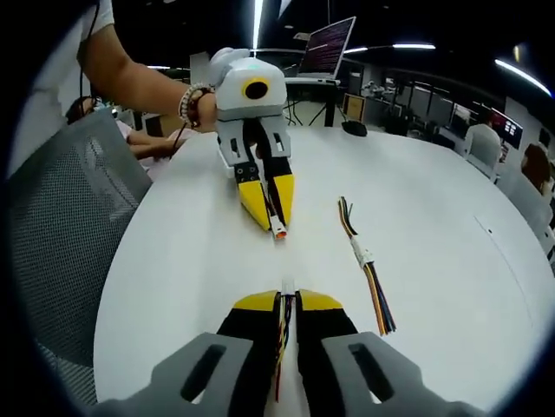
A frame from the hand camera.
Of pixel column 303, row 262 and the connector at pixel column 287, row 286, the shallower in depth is the connector at pixel column 287, row 286.
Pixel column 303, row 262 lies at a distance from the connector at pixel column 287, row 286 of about three centimetres.
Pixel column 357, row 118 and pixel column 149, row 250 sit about four hundred seventy-nine centimetres from each other.
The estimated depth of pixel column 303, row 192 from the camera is twenty-four centimetres.
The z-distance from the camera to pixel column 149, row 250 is sixteen centimetres.
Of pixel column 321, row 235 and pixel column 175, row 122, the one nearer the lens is pixel column 321, row 235.
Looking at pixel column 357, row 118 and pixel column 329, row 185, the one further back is pixel column 357, row 118.
